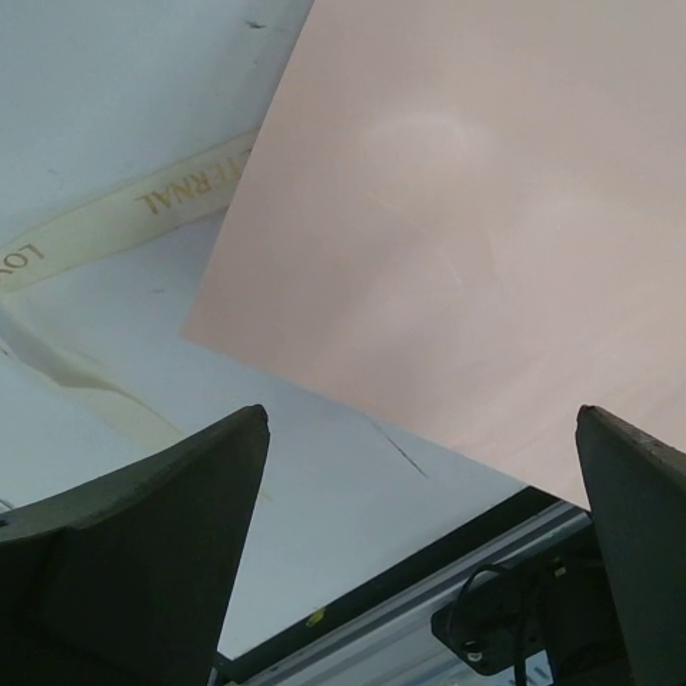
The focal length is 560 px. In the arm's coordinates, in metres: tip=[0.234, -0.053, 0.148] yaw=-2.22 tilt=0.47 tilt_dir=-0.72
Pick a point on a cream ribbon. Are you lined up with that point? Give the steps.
Cream ribbon: at (95, 236)
Where the gripper would land: (413, 283)
Gap right in the picture ~ -0.142 m
Gap up in the picture ~ 0.025 m
Picture right, in the arm's axes = (cos(yaw), sin(yaw)) = (cos(-2.22), sin(-2.22)) = (-0.605, -0.797)
Picture up, in the arm's axes = (-sin(yaw), cos(yaw)) = (0.797, -0.605)
Move = gap right * picture right + gap up * picture up = -0.142 * (-0.605, -0.797) + 0.025 * (0.797, -0.605) = (0.106, 0.098) m
Target = tip + move = (0.234, -0.053) + (0.106, 0.098) = (0.340, 0.045) m
Distance to move = sqrt(0.106**2 + 0.098**2) = 0.144 m
Lined up (within 0.02 m)? 0.144 >= 0.02, so no
